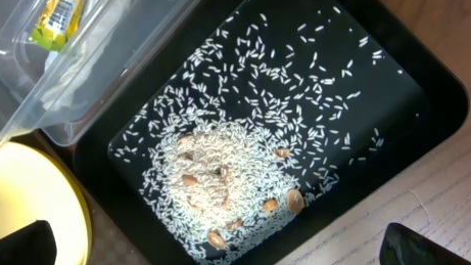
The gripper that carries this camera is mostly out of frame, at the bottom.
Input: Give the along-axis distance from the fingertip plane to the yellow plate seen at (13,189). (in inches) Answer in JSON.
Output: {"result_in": 9.2}
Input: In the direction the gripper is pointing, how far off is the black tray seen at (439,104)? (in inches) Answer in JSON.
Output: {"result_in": 6.2}
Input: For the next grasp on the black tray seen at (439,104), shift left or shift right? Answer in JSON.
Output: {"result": "right"}
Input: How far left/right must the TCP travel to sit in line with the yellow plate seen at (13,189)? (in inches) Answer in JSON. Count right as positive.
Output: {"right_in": -8.8}
